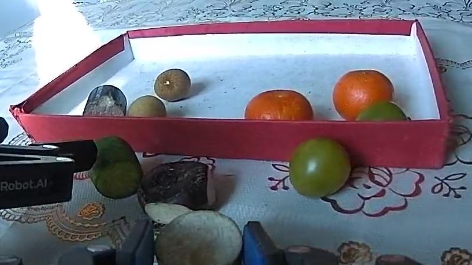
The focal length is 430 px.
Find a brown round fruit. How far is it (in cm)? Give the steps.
Location: (173, 86)
Opposite edges: (154, 84), (190, 84)
Apparent size = 190 - 154 = 36 px
Real size ≈ 3.1 cm
Depth = focal length * real size / apparent size = 430 * 3.1 / 36 = 37.0 cm
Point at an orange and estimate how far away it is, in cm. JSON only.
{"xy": [359, 89], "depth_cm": 26.7}
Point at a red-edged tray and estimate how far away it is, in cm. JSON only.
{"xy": [230, 62], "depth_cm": 42.4}
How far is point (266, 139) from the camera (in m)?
0.26
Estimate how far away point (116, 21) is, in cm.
67.3
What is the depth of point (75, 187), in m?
0.28
